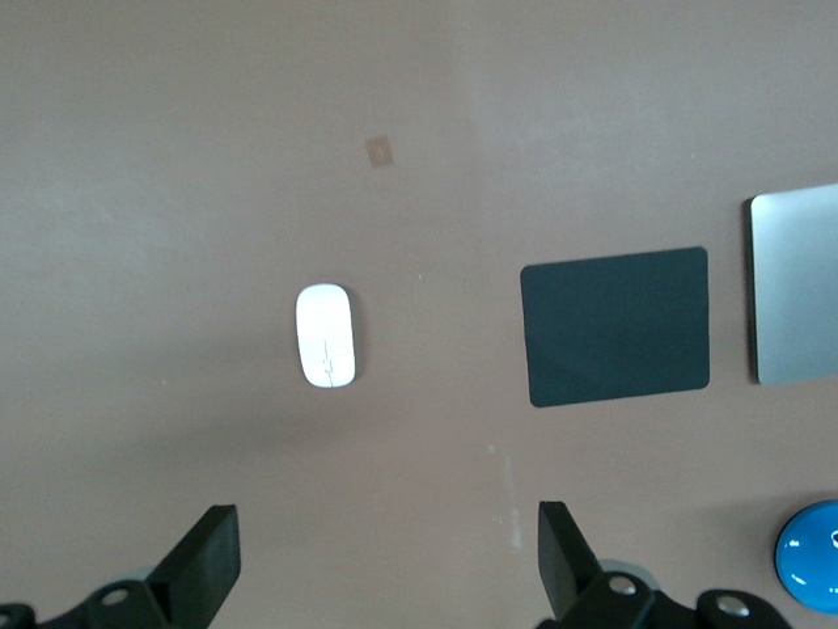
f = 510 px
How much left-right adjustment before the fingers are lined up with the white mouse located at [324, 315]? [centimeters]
left 9.6
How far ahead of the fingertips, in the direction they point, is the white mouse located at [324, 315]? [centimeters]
38.4
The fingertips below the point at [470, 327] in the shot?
yes
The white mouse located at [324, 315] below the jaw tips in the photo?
no
